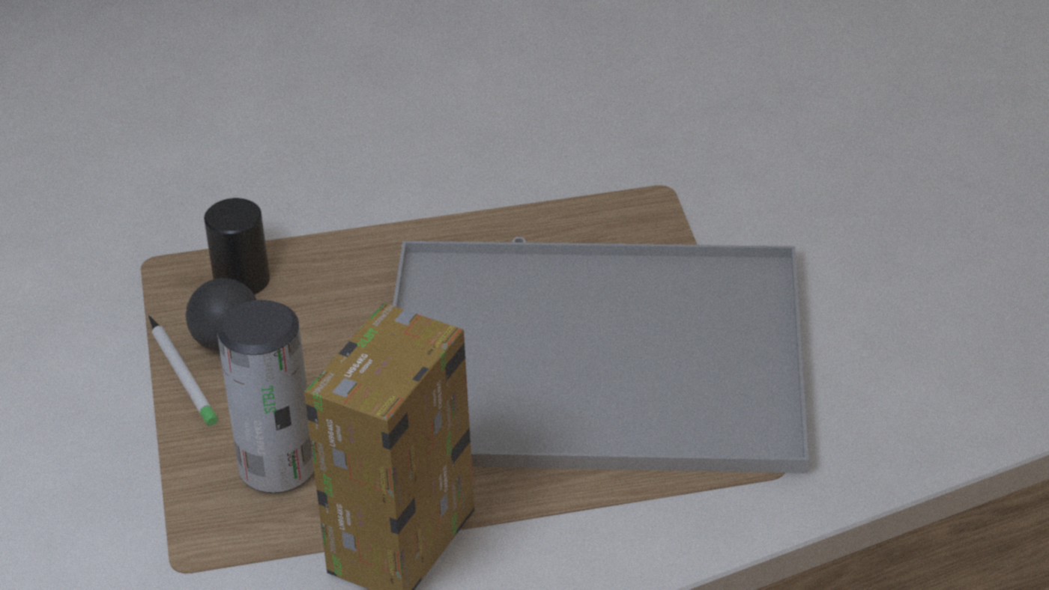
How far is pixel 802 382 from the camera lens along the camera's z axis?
60.77 inches

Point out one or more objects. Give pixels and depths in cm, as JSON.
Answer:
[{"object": "can", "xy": [267, 394], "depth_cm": 142.8}, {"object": "cylinder", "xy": [237, 242], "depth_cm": 161.4}]

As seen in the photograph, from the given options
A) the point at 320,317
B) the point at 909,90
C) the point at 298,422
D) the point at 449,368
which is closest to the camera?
the point at 449,368

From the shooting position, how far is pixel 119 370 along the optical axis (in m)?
1.593

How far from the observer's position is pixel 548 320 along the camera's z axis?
1.615 metres

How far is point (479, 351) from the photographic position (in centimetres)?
159.1

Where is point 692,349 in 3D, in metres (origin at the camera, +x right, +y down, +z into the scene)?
(0.121, 0.039, 1.587)

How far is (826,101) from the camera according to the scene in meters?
1.825

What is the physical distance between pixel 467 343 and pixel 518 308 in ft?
0.175

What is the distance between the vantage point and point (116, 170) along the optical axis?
5.834 feet

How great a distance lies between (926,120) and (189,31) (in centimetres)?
64.2

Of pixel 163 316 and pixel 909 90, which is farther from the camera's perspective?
pixel 909 90

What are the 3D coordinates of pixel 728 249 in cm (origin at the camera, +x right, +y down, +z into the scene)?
(15.4, -3.4, 166.1)

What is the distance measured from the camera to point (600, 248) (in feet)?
5.472

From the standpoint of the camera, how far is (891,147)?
1.774 meters

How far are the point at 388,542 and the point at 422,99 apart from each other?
562mm

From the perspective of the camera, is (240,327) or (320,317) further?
(320,317)

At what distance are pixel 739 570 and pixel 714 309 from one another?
25.3 cm
